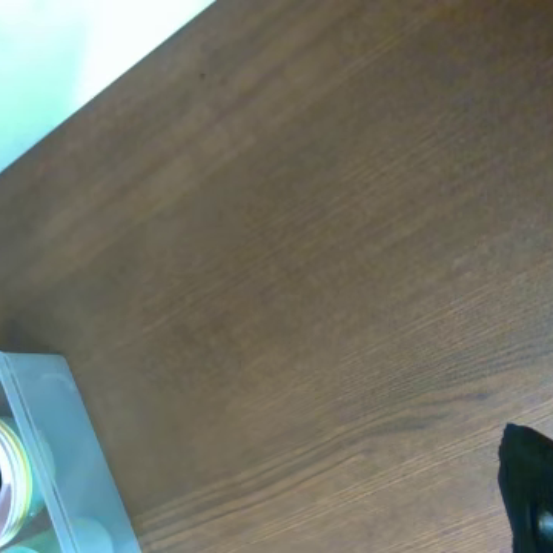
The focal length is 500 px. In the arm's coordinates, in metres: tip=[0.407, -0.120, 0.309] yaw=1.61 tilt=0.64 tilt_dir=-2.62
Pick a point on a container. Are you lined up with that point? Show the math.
Container: pixel (14, 386)
Where the gripper would land, going straight down: (372, 368)
Error right in the image ≈ -0.270 m
Error up in the image ≈ -0.016 m
Image right, in the arm's axes = (cos(yaw), sin(yaw)) = (cos(1.61), sin(1.61)) = (-0.039, 0.999)
Image up, in the arm's axes = (-sin(yaw), cos(yaw)) = (-0.999, -0.039)
Move = error right × image right + error up × image up = -0.270 × (-0.039, 0.999) + (-0.016) × (-0.999, -0.039) = (0.027, -0.269) m
New position = tip + move = (0.407, -0.120) + (0.027, -0.269) = (0.434, -0.389) m
Length of the move = √(0.027² + (-0.269)²) = 0.270 m
Lined up (within 0.02 m)? 0.270 ≥ 0.02, so no
